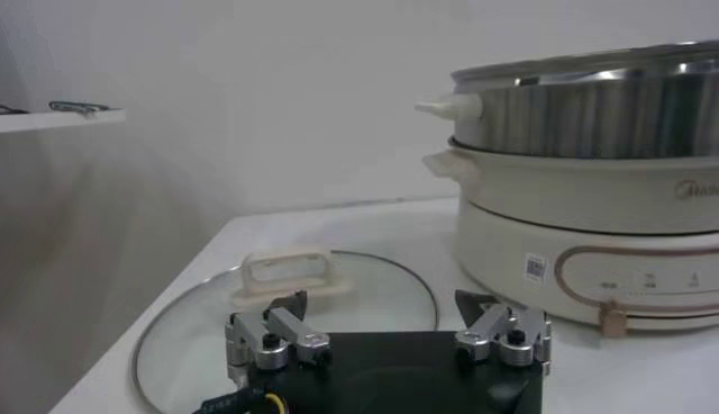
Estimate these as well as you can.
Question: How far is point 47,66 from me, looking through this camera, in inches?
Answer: 25.6 inches

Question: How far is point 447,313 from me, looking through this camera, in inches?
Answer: 13.9 inches

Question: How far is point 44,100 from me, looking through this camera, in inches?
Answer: 26.3 inches

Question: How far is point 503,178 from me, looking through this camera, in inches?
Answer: 12.6 inches

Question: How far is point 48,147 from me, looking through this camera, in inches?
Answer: 27.3 inches

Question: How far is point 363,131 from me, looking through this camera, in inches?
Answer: 27.1 inches

